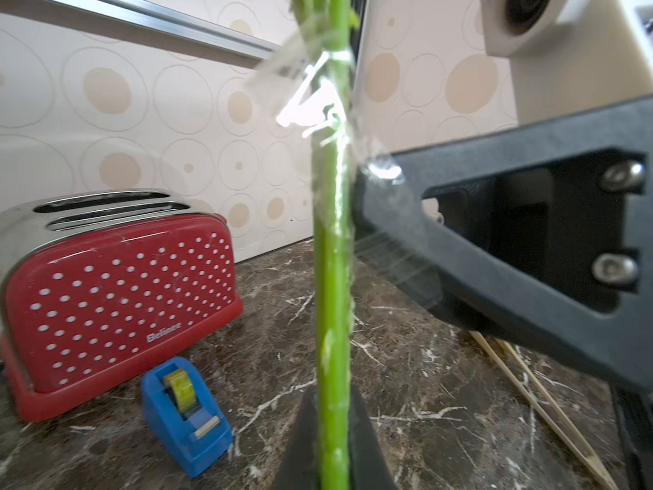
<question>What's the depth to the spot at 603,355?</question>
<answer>around 6.4 centimetres</answer>
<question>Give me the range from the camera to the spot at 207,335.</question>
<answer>around 45.5 centimetres</answer>
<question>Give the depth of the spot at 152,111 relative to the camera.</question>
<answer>around 46.5 centimetres</answer>
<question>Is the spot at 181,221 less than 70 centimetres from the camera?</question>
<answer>yes</answer>
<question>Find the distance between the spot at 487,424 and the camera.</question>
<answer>around 38.1 centimetres</answer>
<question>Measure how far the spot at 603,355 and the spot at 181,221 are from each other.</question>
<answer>around 39.9 centimetres</answer>
